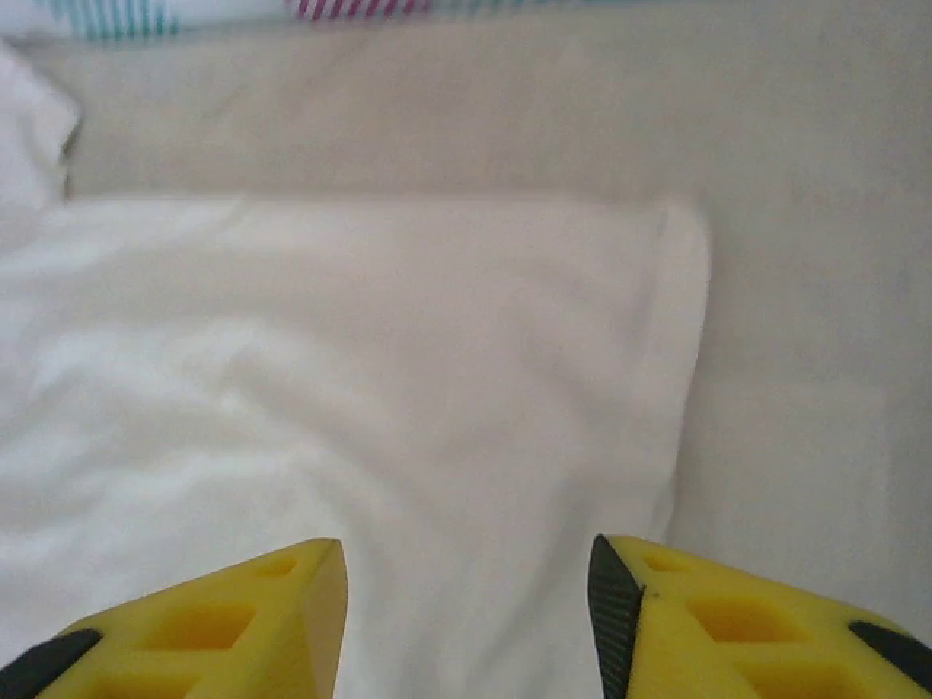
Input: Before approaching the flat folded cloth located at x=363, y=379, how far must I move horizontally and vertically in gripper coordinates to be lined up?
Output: 2.0 inches to the left; 2.5 inches down
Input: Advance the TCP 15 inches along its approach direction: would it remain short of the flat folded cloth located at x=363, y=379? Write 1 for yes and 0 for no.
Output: 0
